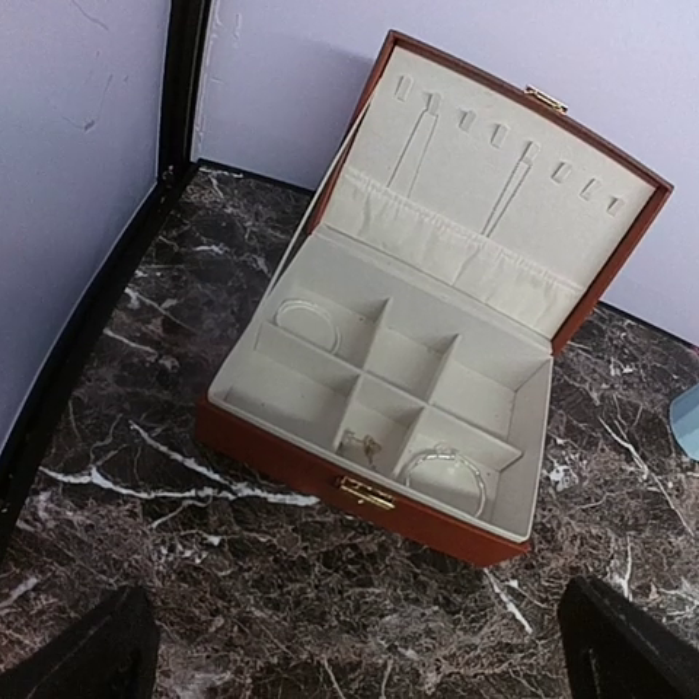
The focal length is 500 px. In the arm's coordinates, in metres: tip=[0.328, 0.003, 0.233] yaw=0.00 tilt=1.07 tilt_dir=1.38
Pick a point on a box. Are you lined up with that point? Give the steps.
Box: pixel (472, 222)
Spot straight below the gripper: (243, 644)
Offset right in the picture ≈ 0.133 m
Offset up in the picture ≈ 0.286 m
Picture right, in the arm's axes = (cos(yaw), sin(yaw)) = (cos(0.00), sin(0.00)) = (1.000, 0.000)
Picture up, in the arm's axes = (-sin(yaw), cos(yaw)) = (0.000, 1.000)
Move = offset right × picture right + offset up × picture up = 0.133 × (1.000, 0.000) + 0.286 × (0.000, 1.000) = (0.133, 0.286) m
New position = tip + move = (0.328, 0.003) + (0.133, 0.286) = (0.461, 0.289) m
Length of the move = √(0.133² + 0.286²) = 0.315 m
Lined up (within 0.02 m)? 0.315 ≥ 0.02, so no
